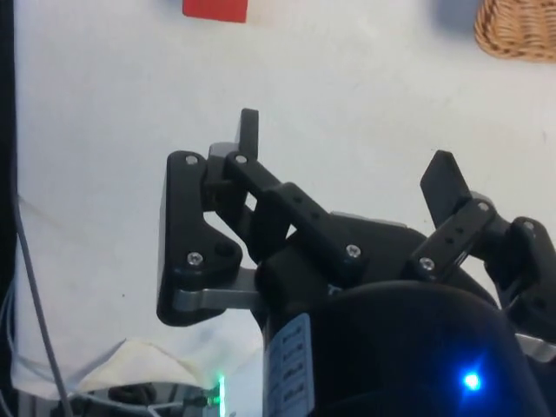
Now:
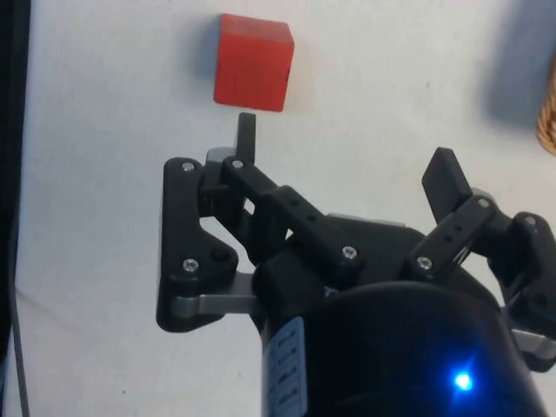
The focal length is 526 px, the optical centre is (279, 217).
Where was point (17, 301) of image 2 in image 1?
[21, 210]
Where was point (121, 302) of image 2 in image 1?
[114, 210]
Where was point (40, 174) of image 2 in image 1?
[32, 90]
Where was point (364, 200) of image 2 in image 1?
[327, 107]
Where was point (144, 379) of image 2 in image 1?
[140, 280]
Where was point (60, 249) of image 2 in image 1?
[55, 161]
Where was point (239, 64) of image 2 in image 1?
out of view
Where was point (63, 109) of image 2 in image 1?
[49, 28]
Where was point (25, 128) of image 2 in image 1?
[16, 47]
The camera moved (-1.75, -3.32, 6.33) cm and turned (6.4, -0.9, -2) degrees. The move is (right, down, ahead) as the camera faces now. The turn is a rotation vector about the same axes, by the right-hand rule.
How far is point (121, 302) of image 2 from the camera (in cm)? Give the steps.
Same point in image 1: (114, 210)
Lens distortion: small
Without the rotation = (114, 210) rotated by (-6.4, 0.9, 2) degrees = (122, 263)
Disparity in y = 263 − 302 = -39 px
Pixels from centre = 263 − 217 = 46 px
Depth = (focal length × move down − pixels from centre × move ahead) ÷ disparity = (526 × (-3.32) − 46 × 6.33) ÷ (-39) = (-1746.32 − 291.18) ÷ (-39) = -2037.5 ÷ (-39) = 52.2 cm
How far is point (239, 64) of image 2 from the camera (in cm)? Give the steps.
Same point in image 1: out of view, so can't triangulate
Depth ≈ 35.4 cm
